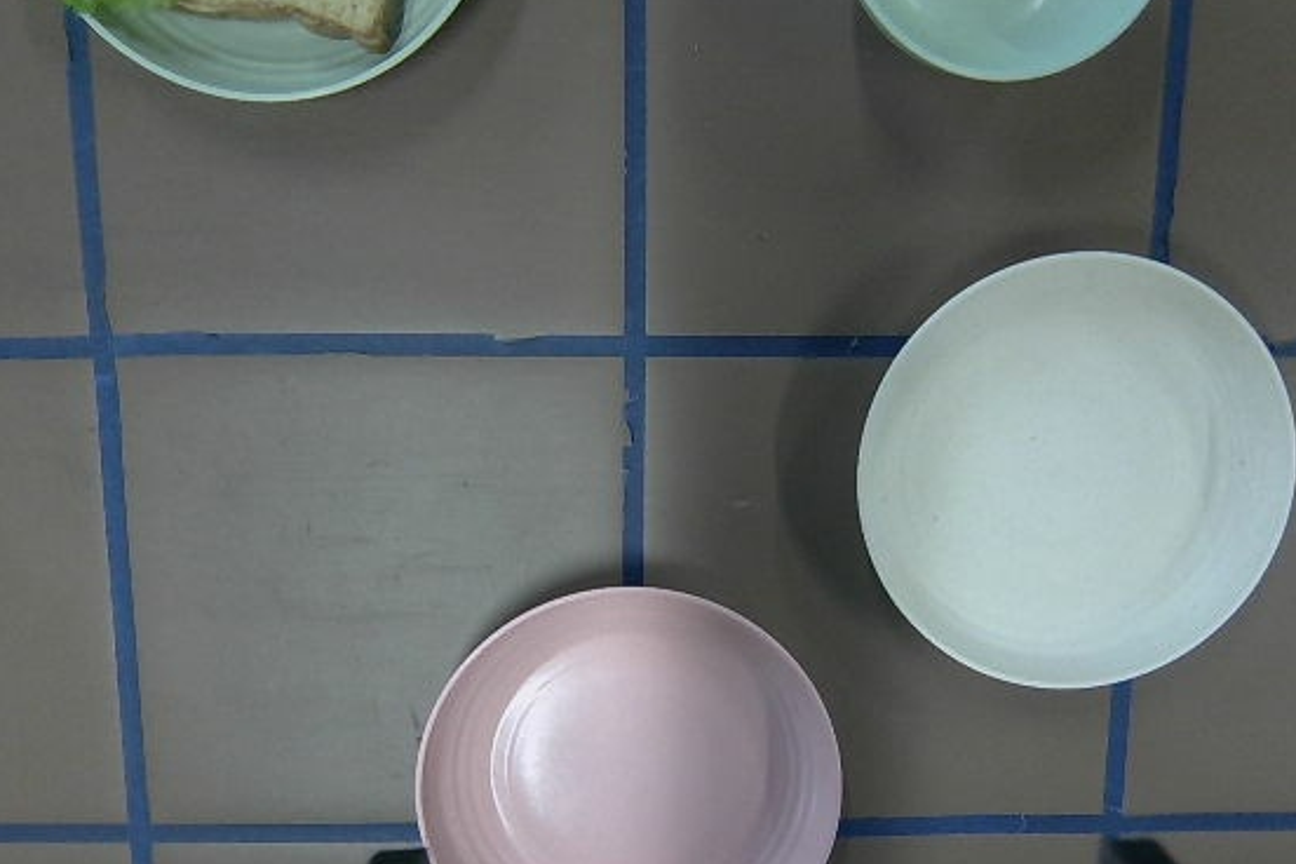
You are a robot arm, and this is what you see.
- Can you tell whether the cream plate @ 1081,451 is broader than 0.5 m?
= no
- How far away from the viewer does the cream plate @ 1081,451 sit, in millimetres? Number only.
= 513
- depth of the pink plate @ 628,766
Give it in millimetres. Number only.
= 537
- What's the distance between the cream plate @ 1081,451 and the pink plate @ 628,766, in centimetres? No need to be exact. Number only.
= 27
